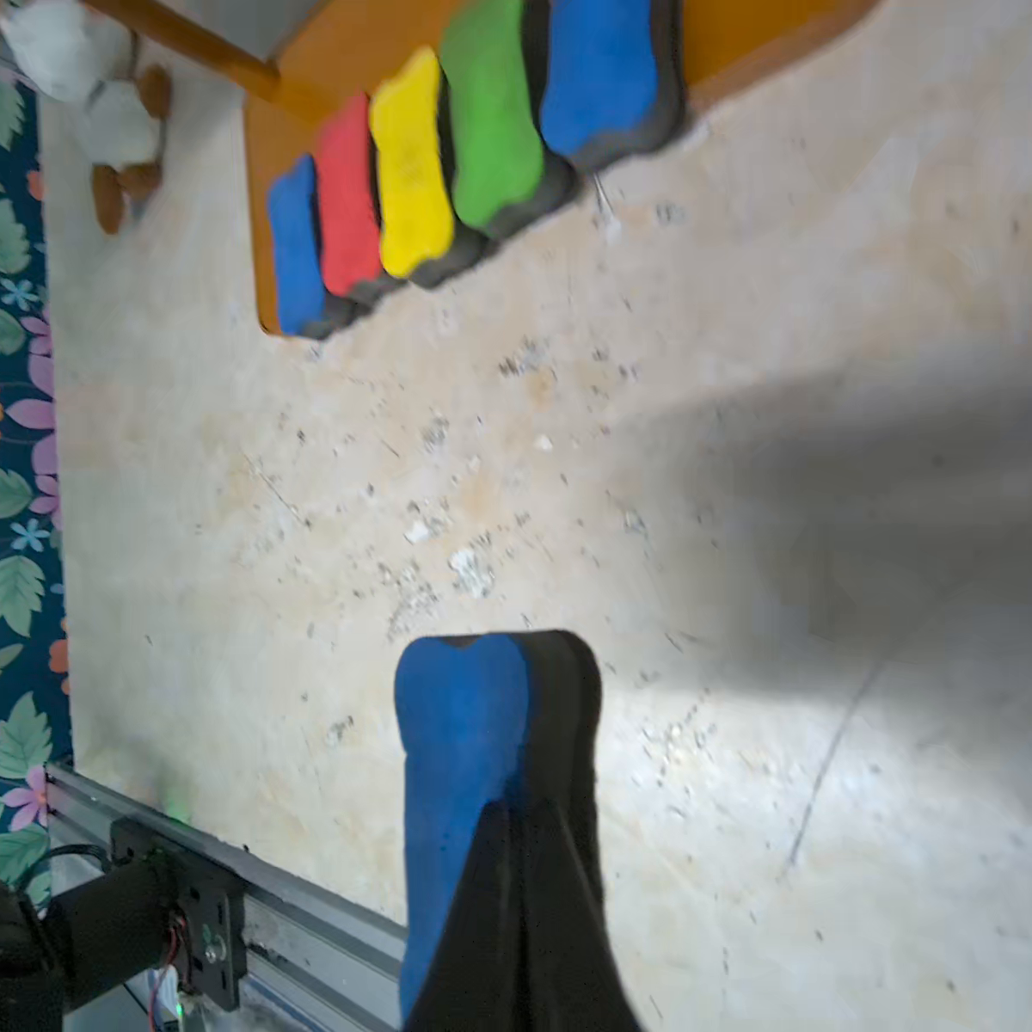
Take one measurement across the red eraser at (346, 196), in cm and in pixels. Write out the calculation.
Actual span ≈ 6.9 cm
Edges: (339, 112), (354, 292)
Span in the image = √((354 - 339)² + (292 - 112)²) = 181 px
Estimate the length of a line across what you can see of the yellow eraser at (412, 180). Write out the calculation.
Actual span ≈ 6.8 cm
Edges: (403, 68), (420, 264)
Span in the image = √((420 - 403)² + (264 - 68)²) = 197 px
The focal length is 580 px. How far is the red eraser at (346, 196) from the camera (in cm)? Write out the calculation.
Distance from the camera = focal length · actual span / span in the image = 580 · 6.9 / 181 = 22.1 cm
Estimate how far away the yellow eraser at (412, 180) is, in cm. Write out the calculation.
Distance from the camera = focal length · actual span / span in the image = 580 · 6.8 / 197 = 20.0 cm
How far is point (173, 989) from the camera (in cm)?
40.1
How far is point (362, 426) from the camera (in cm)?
27.4
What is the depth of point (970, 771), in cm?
13.5
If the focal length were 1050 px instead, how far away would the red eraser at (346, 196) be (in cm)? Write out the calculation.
Distance from the camera = focal length · actual span / span in the image = 1050 · 6.9 / 181 = 40.0 cm
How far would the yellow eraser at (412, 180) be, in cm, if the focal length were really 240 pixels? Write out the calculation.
Distance from the camera = focal length · actual span / span in the image = 240 · 6.8 / 197 = 8.3 cm
